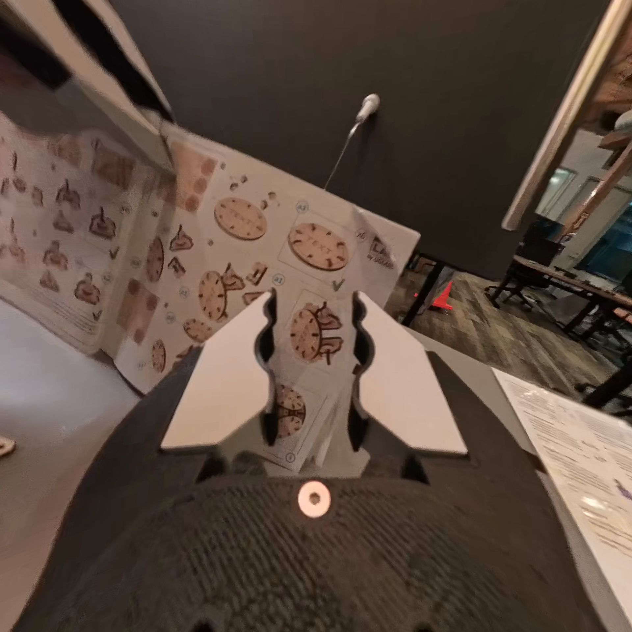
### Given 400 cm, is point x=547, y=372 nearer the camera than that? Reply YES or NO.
YES

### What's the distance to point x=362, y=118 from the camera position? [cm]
17.3 cm

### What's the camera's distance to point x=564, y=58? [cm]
16.7 cm

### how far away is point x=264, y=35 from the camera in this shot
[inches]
7.5 in

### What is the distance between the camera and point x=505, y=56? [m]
0.172 m

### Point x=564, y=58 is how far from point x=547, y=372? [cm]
288.1 cm

